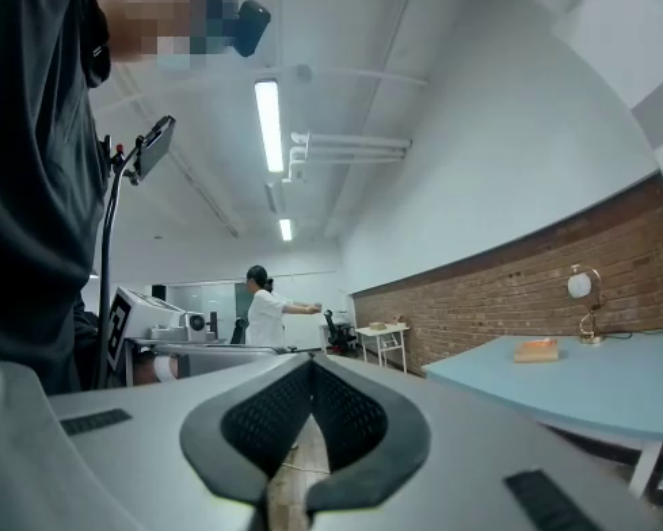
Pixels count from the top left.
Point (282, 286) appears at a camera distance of 5.08 metres.
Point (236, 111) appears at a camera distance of 1.75 metres.
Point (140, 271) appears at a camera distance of 3.49 metres.
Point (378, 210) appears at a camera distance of 3.09 metres.
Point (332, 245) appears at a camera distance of 5.46 metres.
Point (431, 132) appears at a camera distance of 1.66 metres.
